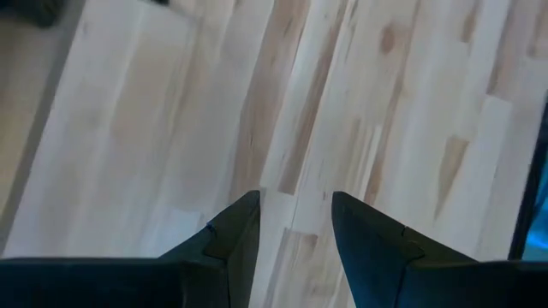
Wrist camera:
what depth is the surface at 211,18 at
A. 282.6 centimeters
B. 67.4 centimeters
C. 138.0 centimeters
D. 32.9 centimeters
D. 32.9 centimeters
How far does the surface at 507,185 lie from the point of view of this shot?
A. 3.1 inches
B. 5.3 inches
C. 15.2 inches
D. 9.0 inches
C. 15.2 inches
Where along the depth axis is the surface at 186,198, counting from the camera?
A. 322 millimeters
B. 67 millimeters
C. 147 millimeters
A. 322 millimeters
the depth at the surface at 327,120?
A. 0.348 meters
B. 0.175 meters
A. 0.348 meters
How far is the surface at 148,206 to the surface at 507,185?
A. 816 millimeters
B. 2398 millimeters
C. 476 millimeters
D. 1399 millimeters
C. 476 millimeters
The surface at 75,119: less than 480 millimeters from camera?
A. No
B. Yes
B. Yes
